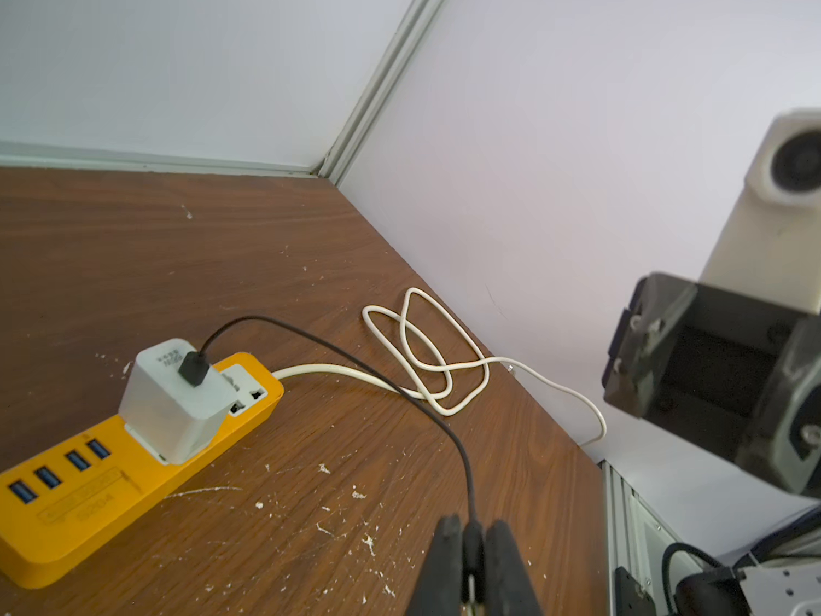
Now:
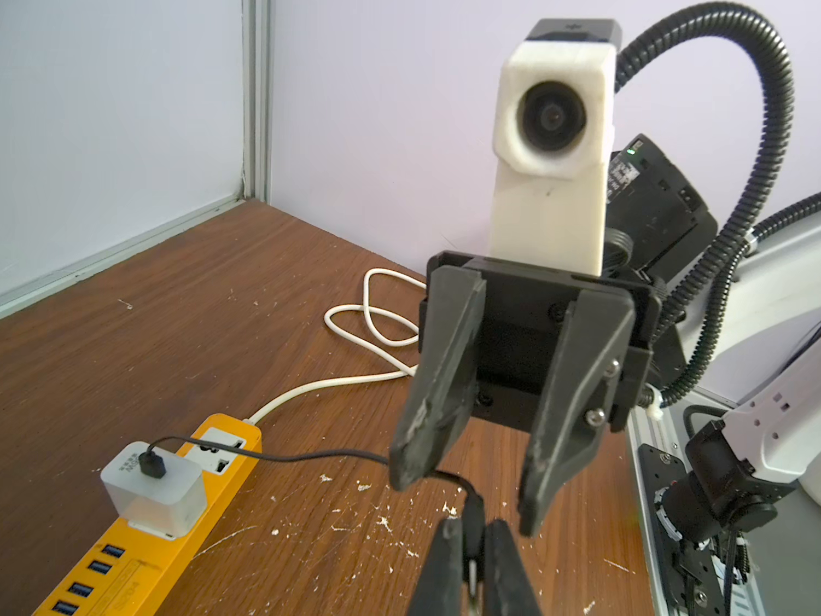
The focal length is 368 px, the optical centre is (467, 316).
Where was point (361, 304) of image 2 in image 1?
[398, 314]
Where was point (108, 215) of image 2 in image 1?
[208, 129]
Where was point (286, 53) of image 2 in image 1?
[419, 75]
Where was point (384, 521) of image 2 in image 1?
[369, 541]
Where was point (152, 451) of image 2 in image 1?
[204, 353]
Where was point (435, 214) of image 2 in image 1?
[490, 263]
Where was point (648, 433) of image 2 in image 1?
[625, 556]
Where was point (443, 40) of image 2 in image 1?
[560, 123]
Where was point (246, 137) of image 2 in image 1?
[349, 125]
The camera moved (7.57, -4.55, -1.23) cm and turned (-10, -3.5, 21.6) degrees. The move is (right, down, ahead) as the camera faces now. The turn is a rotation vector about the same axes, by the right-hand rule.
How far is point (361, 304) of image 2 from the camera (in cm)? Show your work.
Same point in image 1: (398, 314)
Lens distortion: small
Without the rotation = (398, 314) rotated by (10, 3.5, -21.6) degrees = (412, 273)
Disparity in x = 412 − 361 = 51 px
Pixels from centre = 412 − 467 = -55 px
Depth = (focal length × move right − pixels from centre × move ahead) / disparity = (368 × 7.57 − (-55) × (-1.23)) / 51 = (2785.76 − 67.65) / 51 = 2718.11 / 51 = 53.3 cm
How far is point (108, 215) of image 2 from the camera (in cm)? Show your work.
Same point in image 1: (208, 129)
Lens distortion: small, but non-square pixels can throw off triangulation
Depth by eye ≈ 44.2 cm
